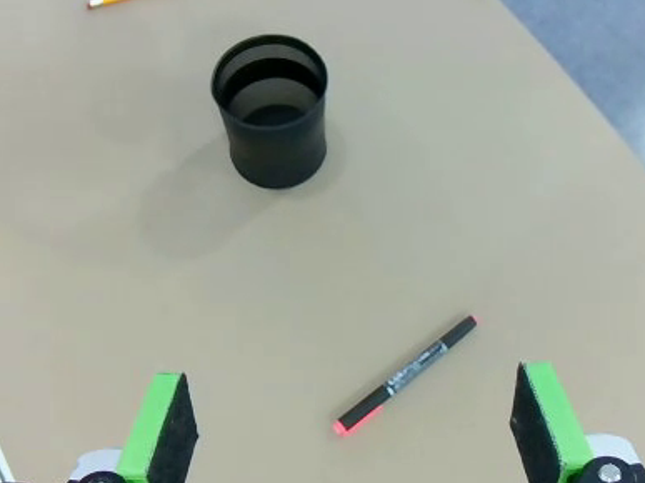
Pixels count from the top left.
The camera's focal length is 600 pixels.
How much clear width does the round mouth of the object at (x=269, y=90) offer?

0.074 m

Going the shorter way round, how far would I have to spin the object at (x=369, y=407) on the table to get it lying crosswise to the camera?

38°

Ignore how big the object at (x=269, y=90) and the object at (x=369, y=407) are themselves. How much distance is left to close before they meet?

0.161 m

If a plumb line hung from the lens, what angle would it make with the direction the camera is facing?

20°

